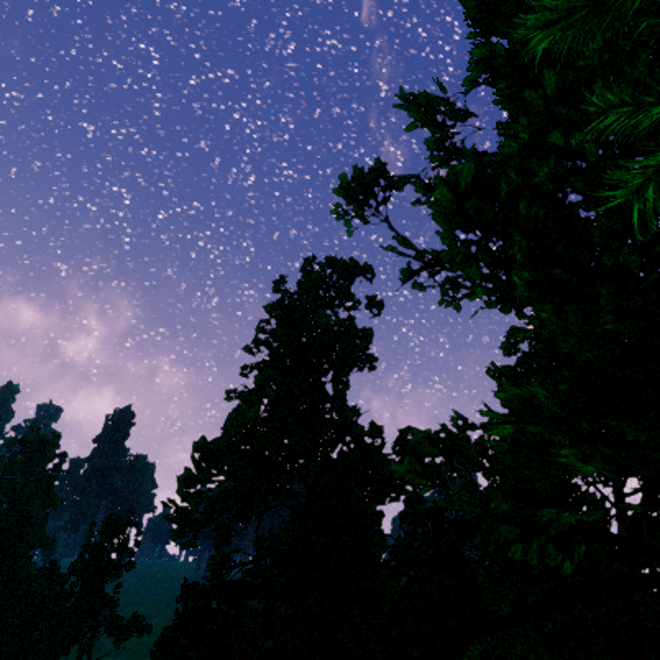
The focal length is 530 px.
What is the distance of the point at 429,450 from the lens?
8143mm

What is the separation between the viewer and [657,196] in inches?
73.1

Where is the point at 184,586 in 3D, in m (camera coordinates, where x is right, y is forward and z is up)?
(-16.27, 63.15, -29.39)

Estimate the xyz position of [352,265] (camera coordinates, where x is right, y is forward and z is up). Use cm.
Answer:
(253, 5385, 677)

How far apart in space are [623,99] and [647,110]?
0.41 ft

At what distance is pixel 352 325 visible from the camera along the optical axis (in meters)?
49.7

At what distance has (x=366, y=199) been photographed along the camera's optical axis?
12.8 metres

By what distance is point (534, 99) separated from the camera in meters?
5.86

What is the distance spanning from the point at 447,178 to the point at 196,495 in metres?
29.1

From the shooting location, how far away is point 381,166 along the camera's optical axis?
40.6 feet

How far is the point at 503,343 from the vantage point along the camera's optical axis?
1906 cm

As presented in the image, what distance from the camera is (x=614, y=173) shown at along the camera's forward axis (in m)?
1.98

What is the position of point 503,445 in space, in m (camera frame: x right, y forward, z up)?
(1.81, 5.30, -1.19)

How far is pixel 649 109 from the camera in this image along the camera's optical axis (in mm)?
1925
